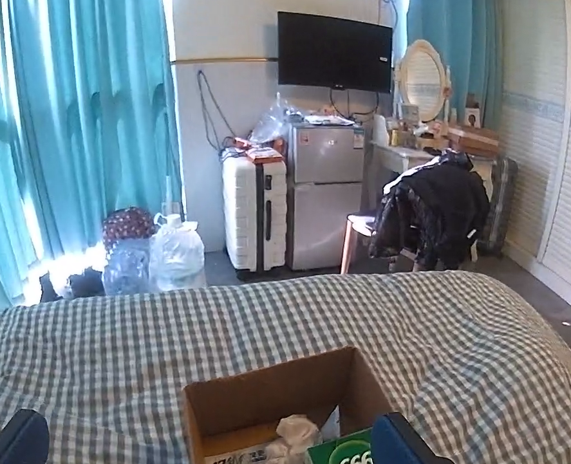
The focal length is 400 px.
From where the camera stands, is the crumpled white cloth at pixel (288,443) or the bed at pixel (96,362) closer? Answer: the crumpled white cloth
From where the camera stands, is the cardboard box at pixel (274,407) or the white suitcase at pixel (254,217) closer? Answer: the cardboard box
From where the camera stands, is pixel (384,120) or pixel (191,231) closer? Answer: pixel (191,231)
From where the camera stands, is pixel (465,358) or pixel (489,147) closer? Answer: pixel (465,358)
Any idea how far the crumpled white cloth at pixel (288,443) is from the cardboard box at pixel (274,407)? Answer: 6 cm
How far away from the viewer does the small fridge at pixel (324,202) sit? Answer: 211 cm
